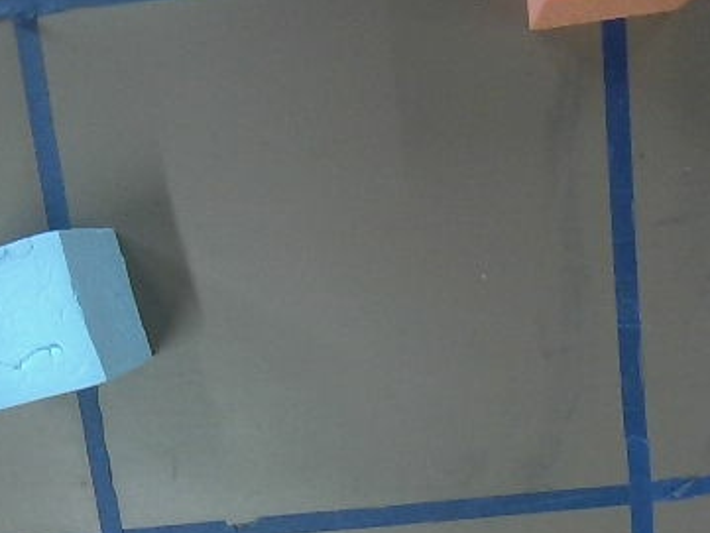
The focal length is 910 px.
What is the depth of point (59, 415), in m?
0.417
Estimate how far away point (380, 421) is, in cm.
41.1
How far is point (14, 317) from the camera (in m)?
0.349
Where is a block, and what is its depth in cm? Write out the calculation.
Position in the image: (34, 313)
Edges: (14, 243), (56, 395)
Size in the image = sqrt((56 - 14)^2 + (395 - 243)^2) = 158 px
Real size: about 5.9 cm
Distance from the camera = focal length * real size / size in the image = 910 * 5.9 / 158 = 34.0 cm
